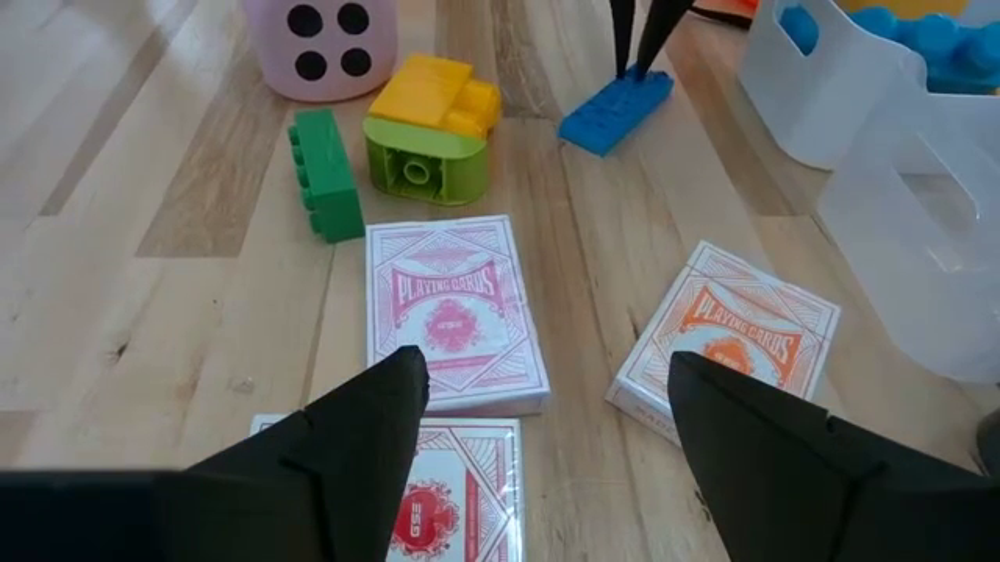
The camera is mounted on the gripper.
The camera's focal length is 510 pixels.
Right now, the pink-and-white card packs located at x=453, y=309 is 10.0 cm from the gripper tips.
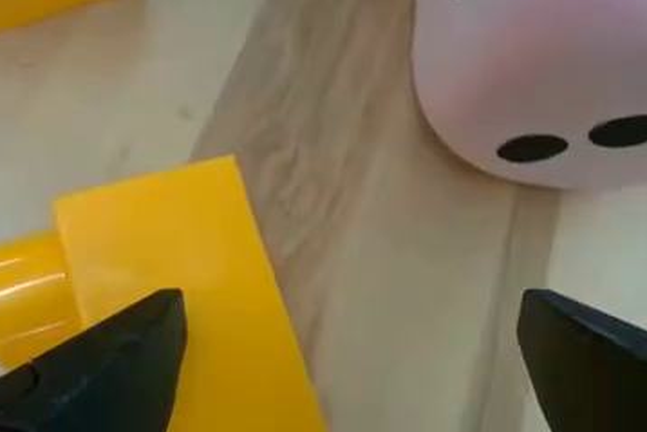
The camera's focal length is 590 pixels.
Right now, the yellow block located at x=217, y=338 is 2.8 cm from the gripper tips.
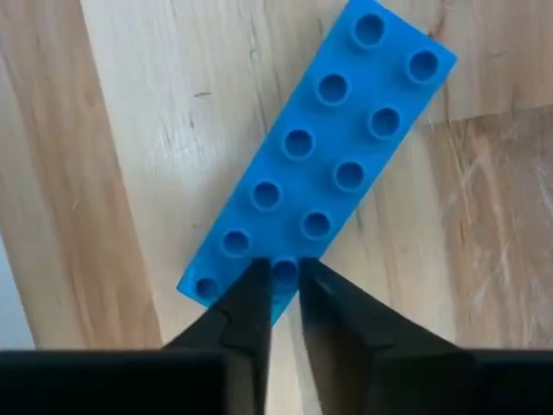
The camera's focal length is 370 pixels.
Right now, the flat blue studded plastic plate located at x=319, y=185 is 2.9 cm from the gripper tips.
